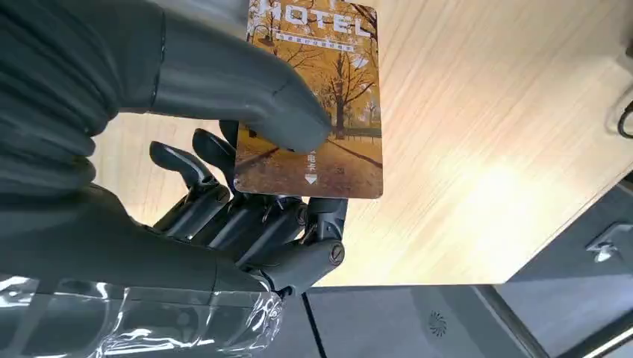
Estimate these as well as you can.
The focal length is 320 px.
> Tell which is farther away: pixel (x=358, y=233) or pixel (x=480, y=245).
Pixel (x=480, y=245).
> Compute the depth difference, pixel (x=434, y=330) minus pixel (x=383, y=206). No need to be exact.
98 cm.
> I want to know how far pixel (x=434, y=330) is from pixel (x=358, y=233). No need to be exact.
120 cm.
